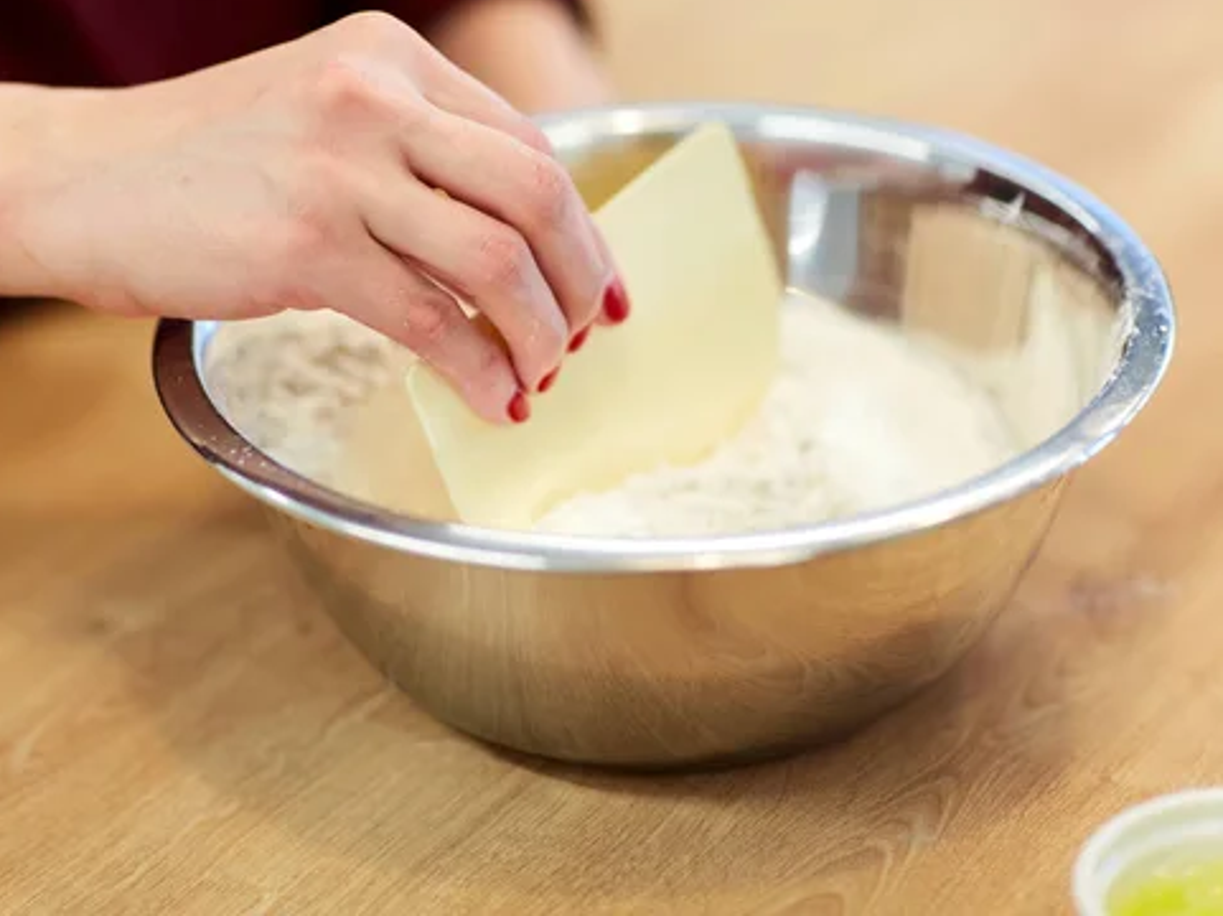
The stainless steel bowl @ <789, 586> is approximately 21.5 centimetres in width.
